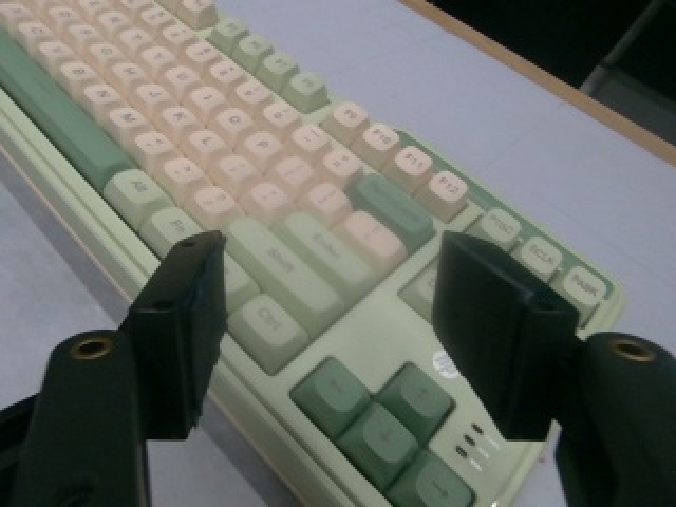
Query: Estimate the distance from the camera to the Ctrl key located at 267,332. A rough figure will do. Answer in a sentence.
Result: Its depth is about 142 mm.
Query: I'd like the distance from the camera to the keyboard located at 159,119. A rough figure will do. Answer in a sentence.
Result: I'd say 196 mm.
Query: I'm about to grab the Ctrl key located at 267,332. How wide is it? A rough figure will do. Answer in a sentence.
Result: It measures about 22 mm.
